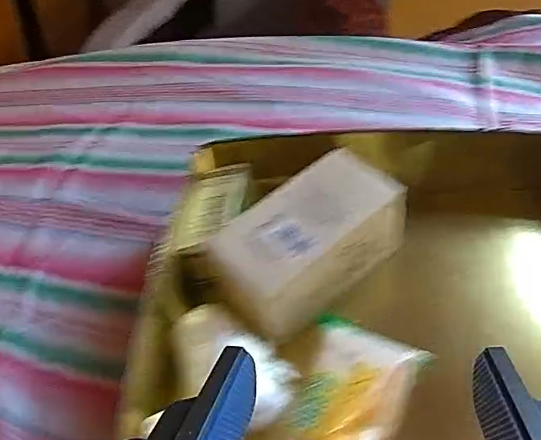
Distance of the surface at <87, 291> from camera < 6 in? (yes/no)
No
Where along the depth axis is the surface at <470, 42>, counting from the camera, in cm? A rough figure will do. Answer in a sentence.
From the viewpoint of this photo, the surface at <470, 42> is 51 cm away.
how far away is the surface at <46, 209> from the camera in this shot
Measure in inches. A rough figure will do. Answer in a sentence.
The distance from the camera to the surface at <46, 209> is 15 in.
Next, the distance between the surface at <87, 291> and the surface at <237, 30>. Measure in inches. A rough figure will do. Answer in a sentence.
The 3D distance between the surface at <87, 291> and the surface at <237, 30> comes to 33 in.
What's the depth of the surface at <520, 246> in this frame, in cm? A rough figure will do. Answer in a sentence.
The surface at <520, 246> sits 29 cm from the camera.
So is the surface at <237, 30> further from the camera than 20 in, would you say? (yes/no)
Yes
